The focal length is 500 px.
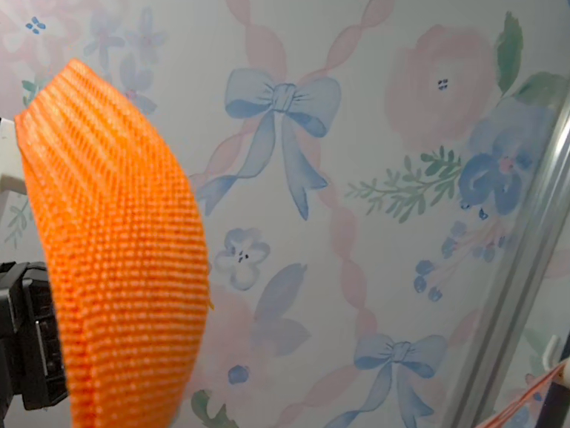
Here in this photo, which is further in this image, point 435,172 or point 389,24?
point 435,172

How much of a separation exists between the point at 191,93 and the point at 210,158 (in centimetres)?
7.2

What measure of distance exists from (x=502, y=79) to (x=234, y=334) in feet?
1.470

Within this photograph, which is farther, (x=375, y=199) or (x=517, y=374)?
(x=517, y=374)

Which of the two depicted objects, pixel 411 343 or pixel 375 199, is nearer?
pixel 375 199

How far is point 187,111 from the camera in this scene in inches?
23.16

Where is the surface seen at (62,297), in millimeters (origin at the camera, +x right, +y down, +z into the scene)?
(-28, 10, 60)

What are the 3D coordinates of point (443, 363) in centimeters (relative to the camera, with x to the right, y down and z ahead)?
(21.3, 20.6, 83.9)

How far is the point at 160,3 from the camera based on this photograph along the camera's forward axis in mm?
556

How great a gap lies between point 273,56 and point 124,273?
1.917ft

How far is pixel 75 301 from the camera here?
6.1cm

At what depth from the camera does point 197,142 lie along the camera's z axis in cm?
59.9

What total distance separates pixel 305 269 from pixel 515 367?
335 millimetres

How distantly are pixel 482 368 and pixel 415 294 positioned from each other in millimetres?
146

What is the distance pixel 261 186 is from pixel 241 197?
2.8 cm

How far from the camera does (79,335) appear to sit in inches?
2.38

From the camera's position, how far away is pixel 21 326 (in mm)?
212

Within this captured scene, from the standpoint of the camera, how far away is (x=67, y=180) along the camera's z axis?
0.070 metres

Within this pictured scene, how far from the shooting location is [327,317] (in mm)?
726

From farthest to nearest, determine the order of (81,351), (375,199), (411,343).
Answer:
(411,343) > (375,199) > (81,351)

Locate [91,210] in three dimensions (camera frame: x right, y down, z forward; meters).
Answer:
(-0.027, -0.001, 0.069)

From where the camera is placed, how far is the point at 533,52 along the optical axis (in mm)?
810

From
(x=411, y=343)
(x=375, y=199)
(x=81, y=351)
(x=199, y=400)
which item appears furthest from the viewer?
(x=411, y=343)
